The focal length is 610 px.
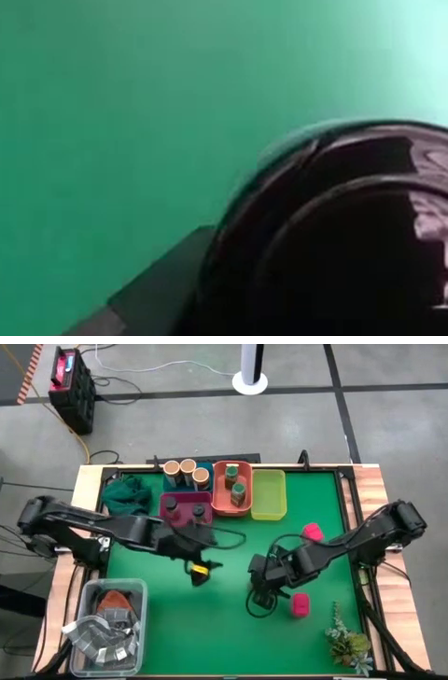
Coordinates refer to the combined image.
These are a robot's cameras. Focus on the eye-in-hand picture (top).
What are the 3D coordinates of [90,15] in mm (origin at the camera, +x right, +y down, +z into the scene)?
(-48, -55, 228)

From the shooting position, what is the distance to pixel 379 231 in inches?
2.83

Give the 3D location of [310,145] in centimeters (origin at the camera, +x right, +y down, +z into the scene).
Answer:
(1.1, -0.3, 7.6)

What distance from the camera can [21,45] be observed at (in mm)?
232

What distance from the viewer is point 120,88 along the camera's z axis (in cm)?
22.4

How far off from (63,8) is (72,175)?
0.200 feet

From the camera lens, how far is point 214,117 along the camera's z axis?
218 mm

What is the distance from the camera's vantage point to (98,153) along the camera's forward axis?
0.738 feet

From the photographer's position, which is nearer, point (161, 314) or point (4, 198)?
point (161, 314)

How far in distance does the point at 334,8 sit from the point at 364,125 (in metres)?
0.15

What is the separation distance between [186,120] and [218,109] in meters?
0.01

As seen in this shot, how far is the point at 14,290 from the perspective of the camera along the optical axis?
229 mm

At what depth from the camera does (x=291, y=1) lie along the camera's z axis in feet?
0.70

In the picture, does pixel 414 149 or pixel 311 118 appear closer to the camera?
pixel 414 149

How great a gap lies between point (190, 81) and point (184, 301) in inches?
5.85

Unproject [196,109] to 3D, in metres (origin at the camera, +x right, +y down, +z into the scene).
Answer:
(-0.009, -0.021, 0.219)

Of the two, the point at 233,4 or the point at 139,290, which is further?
the point at 233,4

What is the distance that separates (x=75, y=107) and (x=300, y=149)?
164 millimetres

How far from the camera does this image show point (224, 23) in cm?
21.8

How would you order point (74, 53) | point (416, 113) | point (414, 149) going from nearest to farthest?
point (414, 149)
point (416, 113)
point (74, 53)

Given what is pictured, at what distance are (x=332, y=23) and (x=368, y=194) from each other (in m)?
0.15

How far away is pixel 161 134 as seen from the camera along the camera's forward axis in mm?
221

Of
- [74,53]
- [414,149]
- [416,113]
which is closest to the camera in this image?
[414,149]
